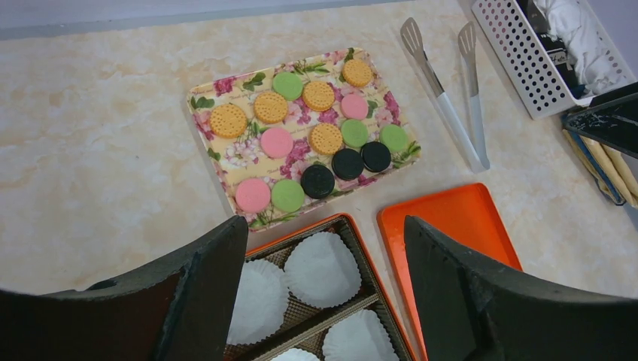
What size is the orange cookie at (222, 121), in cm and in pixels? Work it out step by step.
True size ~ 4.6 cm
Edge pixels: (210, 121), (246, 121)
Size in the image = 246 - 210 = 36 px
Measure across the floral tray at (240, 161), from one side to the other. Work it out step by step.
True size ~ 21.3 cm
Edge pixels: (277, 66), (335, 198)
Size in the image = sqrt((335 - 277)**2 + (198 - 66)**2) = 144 px
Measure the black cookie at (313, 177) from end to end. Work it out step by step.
True size ~ 4.7 cm
Edge pixels: (306, 168), (328, 195)
Size in the image = sqrt((328 - 306)**2 + (195 - 168)**2) = 35 px
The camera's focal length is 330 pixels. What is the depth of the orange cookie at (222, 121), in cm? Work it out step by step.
Distance from the camera = focal length * true size / size in the image = 330 * 4.6 / 36 = 42.2 cm
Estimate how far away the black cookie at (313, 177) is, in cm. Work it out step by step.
Distance from the camera = focal length * true size / size in the image = 330 * 4.7 / 35 = 44.3 cm
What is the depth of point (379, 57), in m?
0.558
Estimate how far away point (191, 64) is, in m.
0.452
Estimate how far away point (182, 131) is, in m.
0.421
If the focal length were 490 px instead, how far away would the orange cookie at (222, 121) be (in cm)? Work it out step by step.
Distance from the camera = focal length * true size / size in the image = 490 * 4.6 / 36 = 62.6 cm
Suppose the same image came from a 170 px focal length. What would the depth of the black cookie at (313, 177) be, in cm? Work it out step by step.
Distance from the camera = focal length * true size / size in the image = 170 * 4.7 / 35 = 22.8 cm
